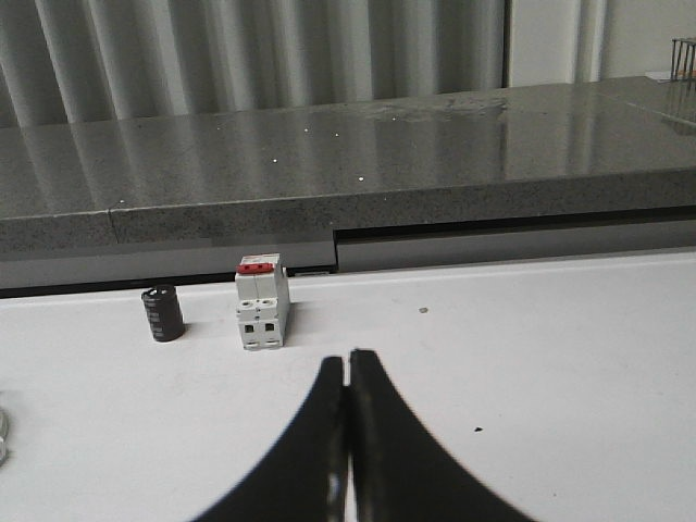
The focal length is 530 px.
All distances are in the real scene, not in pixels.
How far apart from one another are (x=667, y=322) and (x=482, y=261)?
186mm

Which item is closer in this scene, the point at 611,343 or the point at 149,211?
the point at 611,343

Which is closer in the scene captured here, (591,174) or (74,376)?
(74,376)

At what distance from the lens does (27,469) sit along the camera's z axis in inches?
14.51

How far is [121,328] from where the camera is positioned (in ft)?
1.728

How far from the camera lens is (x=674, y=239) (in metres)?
0.575

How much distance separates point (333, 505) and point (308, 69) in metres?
1.068

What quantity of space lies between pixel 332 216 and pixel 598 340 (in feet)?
0.883

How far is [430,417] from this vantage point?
0.379m

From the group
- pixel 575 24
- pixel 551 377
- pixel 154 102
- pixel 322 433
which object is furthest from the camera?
pixel 154 102

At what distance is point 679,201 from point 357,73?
2.221 feet

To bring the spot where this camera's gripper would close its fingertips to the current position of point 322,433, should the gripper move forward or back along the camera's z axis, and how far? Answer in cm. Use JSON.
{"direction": "back", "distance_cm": 3.5}

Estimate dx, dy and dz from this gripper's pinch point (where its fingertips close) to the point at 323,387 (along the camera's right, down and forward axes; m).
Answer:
(-0.007, -0.007, -0.020)

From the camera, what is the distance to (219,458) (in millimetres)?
364

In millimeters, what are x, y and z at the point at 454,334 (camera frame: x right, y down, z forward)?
(96, 75, 469)

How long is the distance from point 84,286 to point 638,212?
612 mm

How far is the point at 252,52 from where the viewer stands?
3.470 ft

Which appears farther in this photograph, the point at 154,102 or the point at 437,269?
the point at 154,102

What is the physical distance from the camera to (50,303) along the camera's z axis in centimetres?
58.6

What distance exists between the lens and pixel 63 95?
1.093m

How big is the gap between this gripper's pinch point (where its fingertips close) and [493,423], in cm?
28.5

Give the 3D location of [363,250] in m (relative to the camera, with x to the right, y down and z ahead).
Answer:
(0.021, 0.003, 0.587)

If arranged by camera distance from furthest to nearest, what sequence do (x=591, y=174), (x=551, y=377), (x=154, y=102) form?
1. (x=154, y=102)
2. (x=591, y=174)
3. (x=551, y=377)

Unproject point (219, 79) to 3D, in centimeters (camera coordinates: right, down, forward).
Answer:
(-25.6, -34.3, 109.7)

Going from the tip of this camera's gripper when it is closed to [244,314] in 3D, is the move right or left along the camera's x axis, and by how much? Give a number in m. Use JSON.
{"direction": "left", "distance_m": 0.089}

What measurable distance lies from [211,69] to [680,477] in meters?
1.031

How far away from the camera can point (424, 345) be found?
460 millimetres
